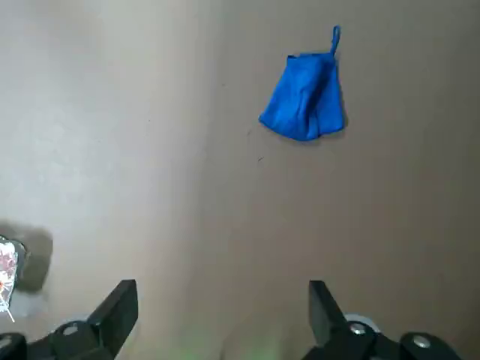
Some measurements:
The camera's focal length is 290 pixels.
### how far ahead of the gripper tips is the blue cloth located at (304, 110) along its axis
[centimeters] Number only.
38.9

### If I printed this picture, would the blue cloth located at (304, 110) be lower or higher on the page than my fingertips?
higher

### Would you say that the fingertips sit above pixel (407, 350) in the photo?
yes

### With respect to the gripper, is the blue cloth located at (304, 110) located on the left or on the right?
right

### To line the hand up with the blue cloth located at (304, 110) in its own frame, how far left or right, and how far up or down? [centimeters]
12.1 to the right and 13.9 up

